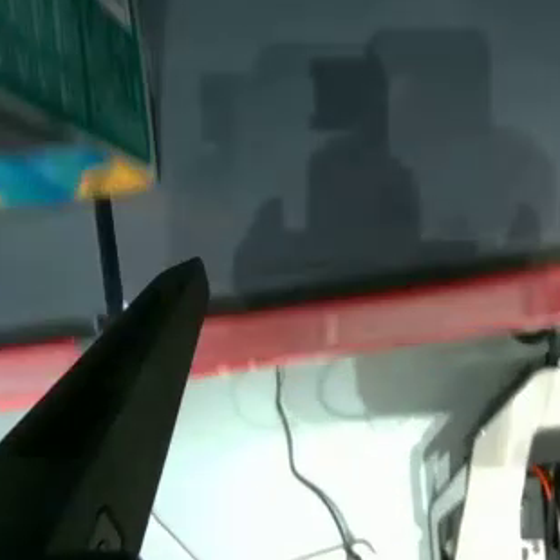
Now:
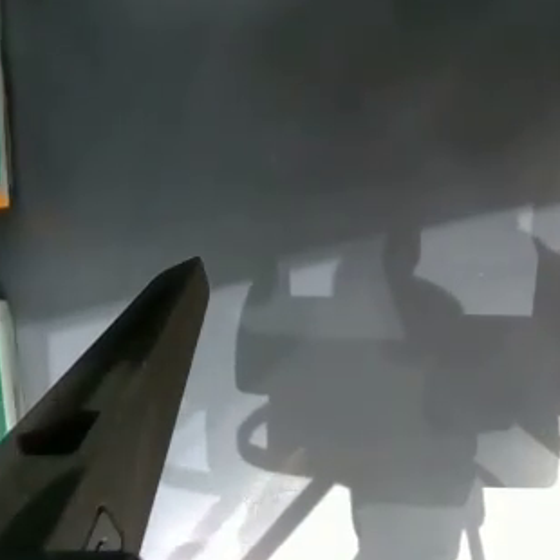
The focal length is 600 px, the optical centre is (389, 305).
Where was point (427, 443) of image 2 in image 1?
[531, 90]
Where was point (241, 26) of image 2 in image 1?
out of view
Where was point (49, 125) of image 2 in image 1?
out of view
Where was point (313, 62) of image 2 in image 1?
out of view
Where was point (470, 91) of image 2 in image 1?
out of view
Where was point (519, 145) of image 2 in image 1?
out of view
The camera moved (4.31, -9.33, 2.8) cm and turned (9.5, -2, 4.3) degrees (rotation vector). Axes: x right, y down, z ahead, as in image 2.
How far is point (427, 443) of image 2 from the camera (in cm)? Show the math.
Same point in image 1: (531, 90)
Lens distortion: small
Corrected for the turn = (531, 90) rotated by (-9.5, 2, -4.3) degrees = (534, 185)
Parallax in y = 185 - 443 = -258 px
Pixels from centre = 185 - 305 = -120 px
Depth = (focal length * move down - pixels from centre * move ahead) / parallax = (600 * (-9.33) - (-120) * 2.8) / (-258) = (-5598 - (-336)) / (-258) = -5262 / (-258) = 20.4 cm
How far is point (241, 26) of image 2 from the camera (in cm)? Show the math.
Same point in image 1: out of view, so can't triangulate
Estimated depth ≈ 24.0 cm
